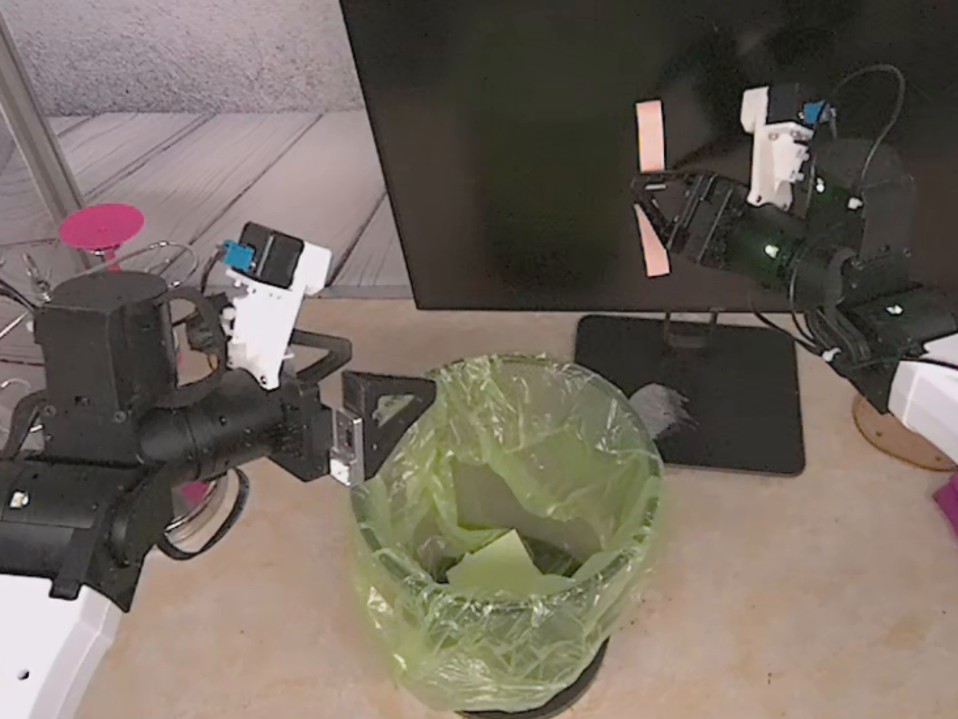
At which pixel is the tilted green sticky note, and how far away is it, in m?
(503, 565), 0.909 m
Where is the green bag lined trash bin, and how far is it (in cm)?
(501, 531), 91.7 cm
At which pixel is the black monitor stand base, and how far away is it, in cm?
(736, 384), 112.2 cm
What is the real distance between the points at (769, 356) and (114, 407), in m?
0.82
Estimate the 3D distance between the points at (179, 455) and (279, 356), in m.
0.08
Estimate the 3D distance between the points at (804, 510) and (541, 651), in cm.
45.5
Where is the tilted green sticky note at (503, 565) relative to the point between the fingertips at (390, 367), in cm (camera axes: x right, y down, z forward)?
7.3, 18.3, 23.5
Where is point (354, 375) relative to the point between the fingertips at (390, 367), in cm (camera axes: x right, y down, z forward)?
-0.8, 0.4, -9.6
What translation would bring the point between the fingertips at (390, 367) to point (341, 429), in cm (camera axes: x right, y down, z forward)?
-1.7, 3.6, -8.9
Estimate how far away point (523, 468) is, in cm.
84.8
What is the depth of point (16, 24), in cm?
99.4
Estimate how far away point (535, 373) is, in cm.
81.6
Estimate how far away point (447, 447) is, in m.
0.84
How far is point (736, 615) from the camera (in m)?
0.95
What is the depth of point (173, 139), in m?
1.11
